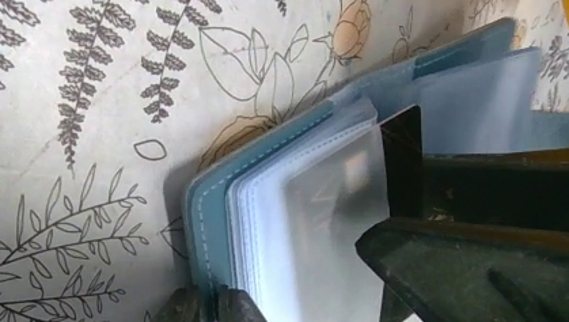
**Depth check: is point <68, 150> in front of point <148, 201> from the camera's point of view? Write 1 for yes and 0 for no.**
1

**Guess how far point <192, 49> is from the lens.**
Maybe 12.8 cm.

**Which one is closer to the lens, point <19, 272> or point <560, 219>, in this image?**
Point <19, 272> is in front.

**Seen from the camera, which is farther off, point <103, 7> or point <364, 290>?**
Looks like point <364, 290>.

